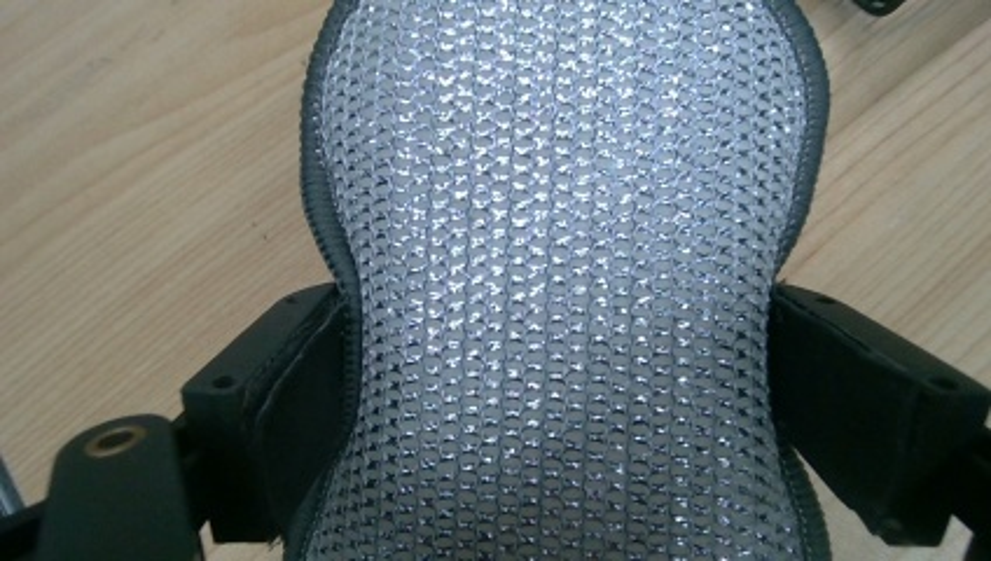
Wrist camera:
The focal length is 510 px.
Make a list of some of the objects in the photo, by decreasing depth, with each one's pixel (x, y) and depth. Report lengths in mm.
1. black plastic part: [889, 426], 72 mm
2. black plastic part: [265, 419], 71 mm
3. black plastic part: [118, 492], 60 mm

